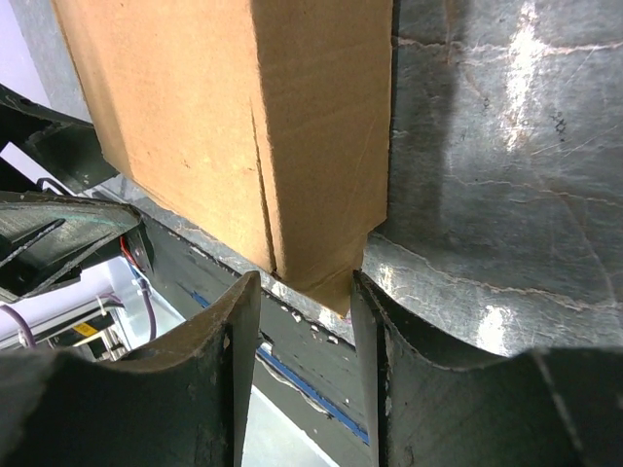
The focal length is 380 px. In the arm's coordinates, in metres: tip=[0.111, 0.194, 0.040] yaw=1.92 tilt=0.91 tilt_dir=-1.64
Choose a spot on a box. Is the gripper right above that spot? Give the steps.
Box: pixel (243, 109)
Spot straight below the gripper: (359, 250)
Error right in the image: about 0.003 m
Error up in the image: about 0.070 m
Image right, in the arm's axes = (cos(yaw), sin(yaw)) = (cos(1.92), sin(1.92)) = (-0.342, 0.940)
Image up, in the arm's axes = (-sin(yaw), cos(yaw)) = (-0.940, -0.342)
Move = error right * image right + error up * image up = 0.003 * (-0.342, 0.940) + 0.070 * (-0.940, -0.342) = (-0.067, -0.021) m
New position = tip + move = (0.111, 0.194) + (-0.067, -0.021) = (0.044, 0.173) m
Distance to move = sqrt((-0.067)^2 + (-0.021)^2) = 0.070 m
Lined up (within 0.02 m)? 0.070 >= 0.02, so no
